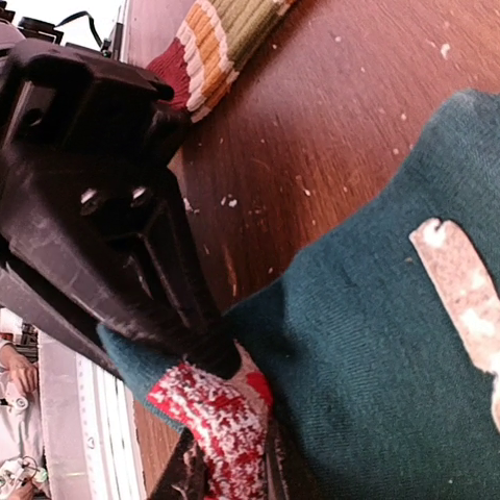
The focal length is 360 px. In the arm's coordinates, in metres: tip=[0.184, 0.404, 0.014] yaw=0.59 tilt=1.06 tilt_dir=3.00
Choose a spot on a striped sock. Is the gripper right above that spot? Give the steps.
Striped sock: at (221, 31)
Where the gripper would land: (257, 432)
Error right in the image ≈ -0.013 m
Error up in the image ≈ 0.158 m
Image right, in the arm's axes = (cos(yaw), sin(yaw)) = (cos(0.59), sin(0.59)) = (0.831, 0.556)
Image up, in the arm's axes = (-sin(yaw), cos(yaw)) = (-0.556, 0.831)
Move = error right * image right + error up * image up = -0.013 * (0.831, 0.556) + 0.158 * (-0.556, 0.831) = (-0.099, 0.124) m
Goal = tip + move = (0.184, 0.404) + (-0.099, 0.124) = (0.085, 0.528) m
Length of the move = sqrt((-0.099)^2 + 0.124^2) = 0.159 m
Lined up (within 0.02 m)? 0.159 >= 0.02, so no
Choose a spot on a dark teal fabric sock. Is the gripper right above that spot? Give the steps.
Dark teal fabric sock: at (380, 393)
Where the gripper would land: (257, 432)
Error right in the image ≈ 0.042 m
Error up in the image ≈ 0.016 m
Image right, in the arm's axes = (cos(yaw), sin(yaw)) = (cos(0.59), sin(0.59)) = (0.831, 0.556)
Image up, in the arm's axes = (-sin(yaw), cos(yaw)) = (-0.556, 0.831)
Move = error right * image right + error up * image up = 0.042 * (0.831, 0.556) + 0.016 * (-0.556, 0.831) = (0.026, 0.037) m
Goal = tip + move = (0.184, 0.404) + (0.026, 0.037) = (0.210, 0.441) m
Length of the move = sqrt(0.026^2 + 0.037^2) = 0.045 m
Lined up (within 0.02 m)? 0.045 >= 0.02, so no
